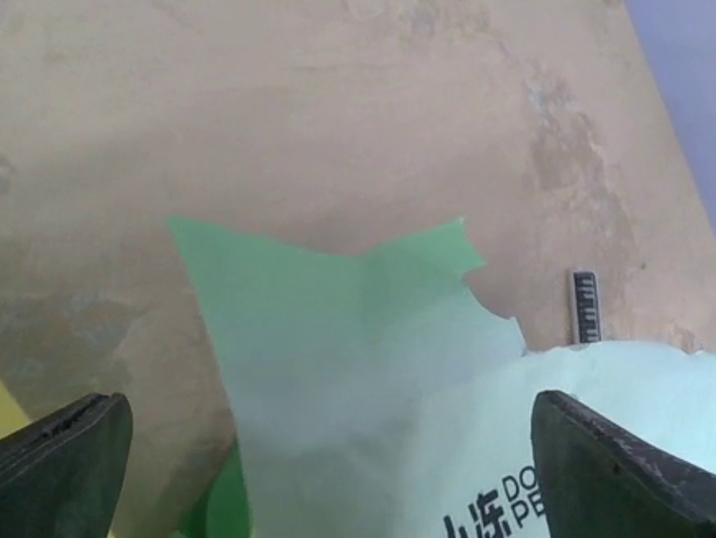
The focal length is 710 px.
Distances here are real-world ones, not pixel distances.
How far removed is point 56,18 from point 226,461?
22.7cm

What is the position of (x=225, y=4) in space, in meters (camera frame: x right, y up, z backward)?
(-0.072, 0.144, -0.387)

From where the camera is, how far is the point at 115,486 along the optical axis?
0.138 m

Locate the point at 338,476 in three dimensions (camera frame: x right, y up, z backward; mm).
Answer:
(-4, -45, -151)

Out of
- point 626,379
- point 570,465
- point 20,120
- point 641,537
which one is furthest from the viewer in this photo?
point 20,120

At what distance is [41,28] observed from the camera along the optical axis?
1.090 feet

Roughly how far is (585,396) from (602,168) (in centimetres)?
36.7

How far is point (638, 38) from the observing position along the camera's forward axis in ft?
2.032

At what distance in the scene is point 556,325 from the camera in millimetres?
488

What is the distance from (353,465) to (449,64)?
36.9cm

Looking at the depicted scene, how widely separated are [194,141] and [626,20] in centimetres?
40.9

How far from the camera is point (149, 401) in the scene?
33.1cm

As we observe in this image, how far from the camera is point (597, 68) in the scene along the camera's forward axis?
560mm

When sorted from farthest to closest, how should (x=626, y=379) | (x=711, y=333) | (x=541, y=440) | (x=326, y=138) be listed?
(x=711, y=333) > (x=326, y=138) > (x=626, y=379) > (x=541, y=440)

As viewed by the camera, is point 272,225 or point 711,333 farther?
point 711,333

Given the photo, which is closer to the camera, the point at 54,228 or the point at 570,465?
the point at 570,465

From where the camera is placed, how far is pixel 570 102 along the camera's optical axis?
534 millimetres

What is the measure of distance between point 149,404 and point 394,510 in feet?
0.671

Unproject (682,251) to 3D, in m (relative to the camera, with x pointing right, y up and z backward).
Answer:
(0.271, 0.014, -0.584)

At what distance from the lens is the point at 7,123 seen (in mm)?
317

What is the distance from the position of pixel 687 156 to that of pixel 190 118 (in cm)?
46.3

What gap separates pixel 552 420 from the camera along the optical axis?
0.130 metres

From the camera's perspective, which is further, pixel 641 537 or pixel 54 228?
pixel 54 228
